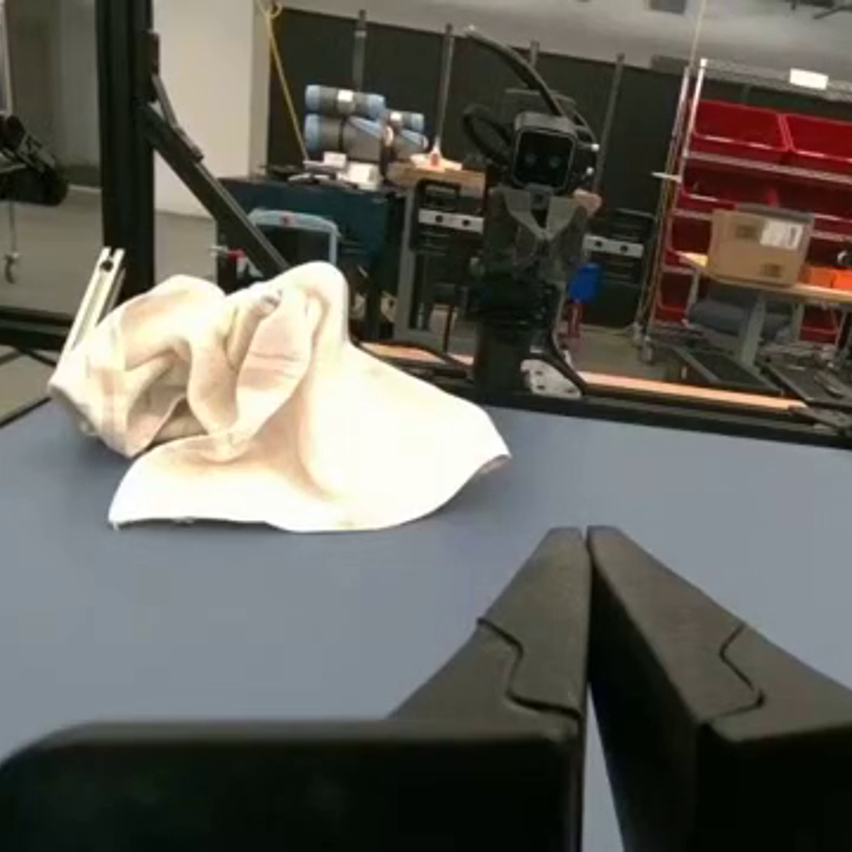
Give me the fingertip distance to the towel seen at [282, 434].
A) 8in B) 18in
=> B)
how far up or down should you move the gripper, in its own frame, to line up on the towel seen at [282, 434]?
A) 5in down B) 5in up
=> A)
